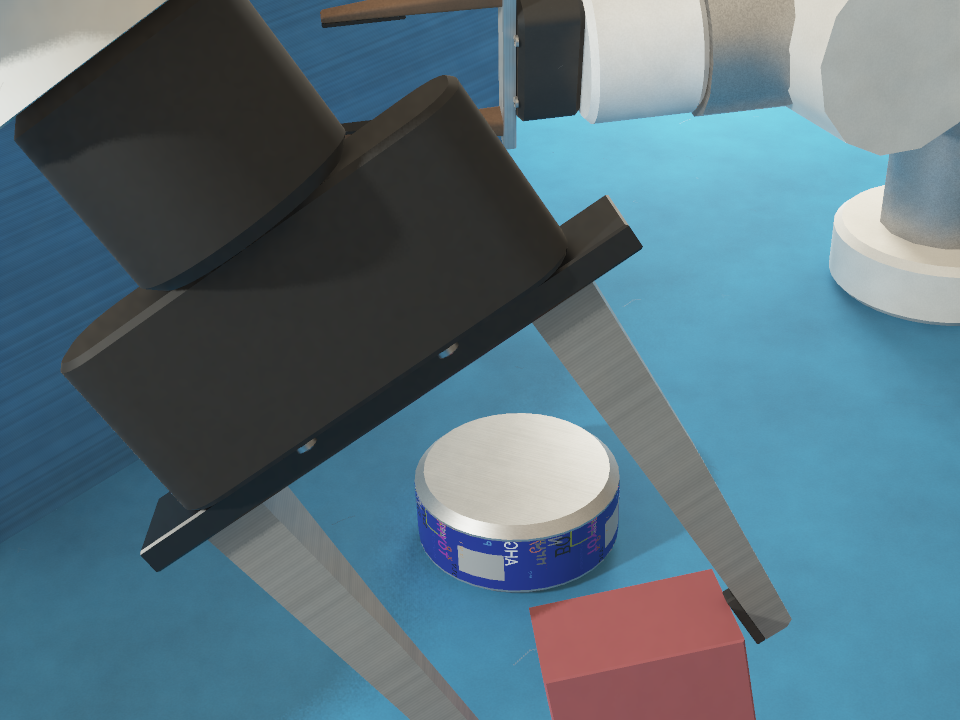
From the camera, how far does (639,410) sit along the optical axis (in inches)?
10.06

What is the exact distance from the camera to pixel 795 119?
3.030 feet

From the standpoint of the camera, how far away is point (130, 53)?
0.673 ft

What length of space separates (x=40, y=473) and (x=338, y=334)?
1.184 feet

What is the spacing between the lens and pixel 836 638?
0.477 metres

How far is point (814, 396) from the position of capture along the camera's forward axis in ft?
2.021

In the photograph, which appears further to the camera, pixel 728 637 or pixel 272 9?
pixel 272 9

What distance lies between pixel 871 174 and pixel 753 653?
0.460 m

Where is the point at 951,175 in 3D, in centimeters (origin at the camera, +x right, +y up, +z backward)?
(24.3, 9.5, -64.6)

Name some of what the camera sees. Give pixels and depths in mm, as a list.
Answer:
- can [517, 502]: 499 mm

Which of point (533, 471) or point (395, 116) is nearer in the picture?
point (395, 116)

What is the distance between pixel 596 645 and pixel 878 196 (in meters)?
0.518

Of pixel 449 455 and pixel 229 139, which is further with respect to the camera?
pixel 449 455

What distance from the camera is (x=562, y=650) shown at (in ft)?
0.909

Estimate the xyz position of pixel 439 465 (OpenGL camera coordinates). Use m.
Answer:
(-0.017, -0.044, -0.522)

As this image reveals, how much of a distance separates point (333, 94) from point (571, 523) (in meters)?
0.259

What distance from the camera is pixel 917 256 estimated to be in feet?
2.169

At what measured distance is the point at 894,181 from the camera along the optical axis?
26.53 inches
